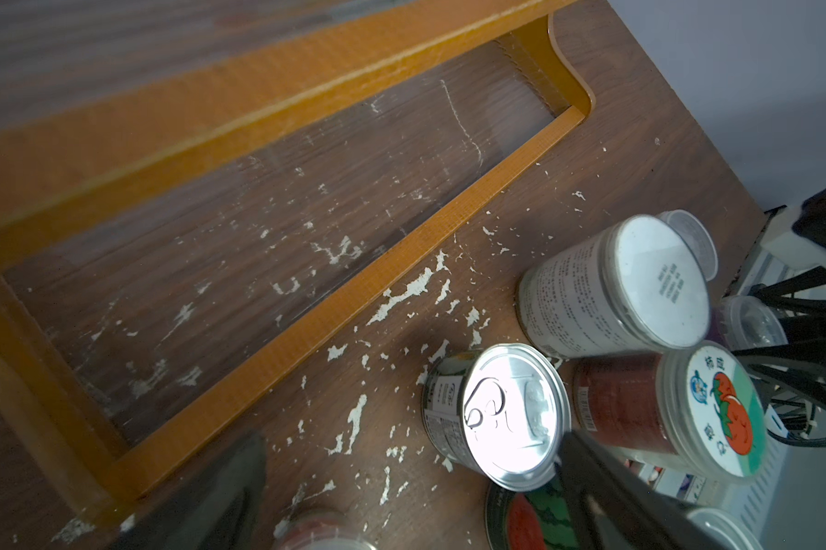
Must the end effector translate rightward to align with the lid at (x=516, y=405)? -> Yes.
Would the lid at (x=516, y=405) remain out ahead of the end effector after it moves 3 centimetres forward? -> Yes.
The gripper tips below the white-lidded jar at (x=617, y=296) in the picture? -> Yes.
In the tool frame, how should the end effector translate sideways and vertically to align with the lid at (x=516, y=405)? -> You'd move 6.4 centimetres right and 6.1 centimetres down.
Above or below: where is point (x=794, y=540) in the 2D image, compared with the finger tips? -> Point (x=794, y=540) appears below the finger tips in the 2D image.
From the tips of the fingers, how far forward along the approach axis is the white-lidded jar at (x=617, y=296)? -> About 10.0 centimetres along the axis.
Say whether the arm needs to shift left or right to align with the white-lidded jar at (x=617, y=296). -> Right, no doubt.
